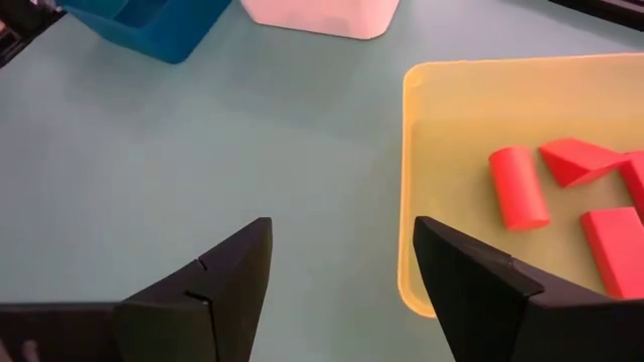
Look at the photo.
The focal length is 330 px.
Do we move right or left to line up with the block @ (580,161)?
right
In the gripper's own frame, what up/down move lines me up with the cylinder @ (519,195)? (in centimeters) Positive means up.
-4.2
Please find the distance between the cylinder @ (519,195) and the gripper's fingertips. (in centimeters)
19.6
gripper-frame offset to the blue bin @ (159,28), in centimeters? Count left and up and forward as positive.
[+18.8, +8.5, +30.1]
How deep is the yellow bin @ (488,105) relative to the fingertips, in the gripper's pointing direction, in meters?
0.200
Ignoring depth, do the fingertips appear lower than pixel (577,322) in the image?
no
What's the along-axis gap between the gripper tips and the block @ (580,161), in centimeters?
13.8
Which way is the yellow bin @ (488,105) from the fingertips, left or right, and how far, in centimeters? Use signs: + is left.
-13.9
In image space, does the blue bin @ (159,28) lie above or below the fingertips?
above
